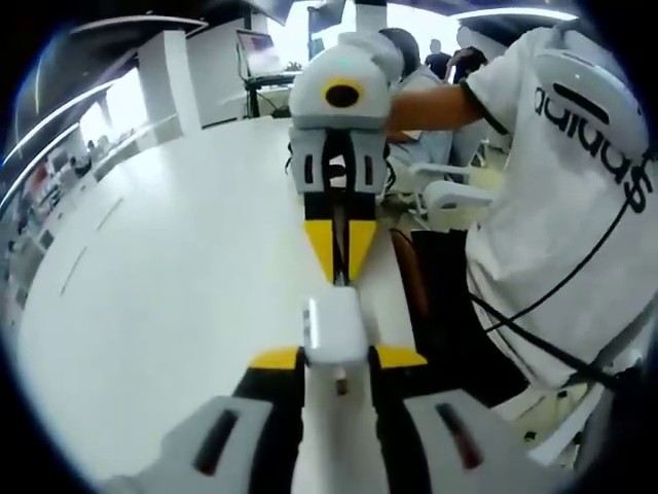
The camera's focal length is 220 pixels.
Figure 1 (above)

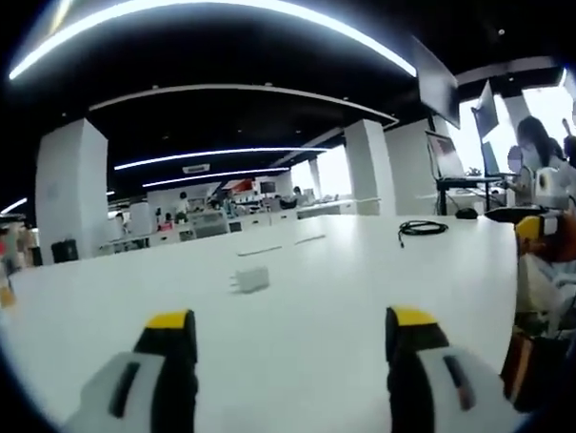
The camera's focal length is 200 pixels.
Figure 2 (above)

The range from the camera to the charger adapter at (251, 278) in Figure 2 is 309 millimeters.
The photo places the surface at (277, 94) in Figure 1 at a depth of 1620 millimeters.
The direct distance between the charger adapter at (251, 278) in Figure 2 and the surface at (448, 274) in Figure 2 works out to 310 millimeters.
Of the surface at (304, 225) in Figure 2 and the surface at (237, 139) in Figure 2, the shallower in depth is the surface at (304, 225) in Figure 2.
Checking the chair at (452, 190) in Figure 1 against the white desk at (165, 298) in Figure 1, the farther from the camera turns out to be the chair.
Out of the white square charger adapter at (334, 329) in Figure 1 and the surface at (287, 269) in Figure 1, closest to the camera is the white square charger adapter at (334, 329) in Figure 1.
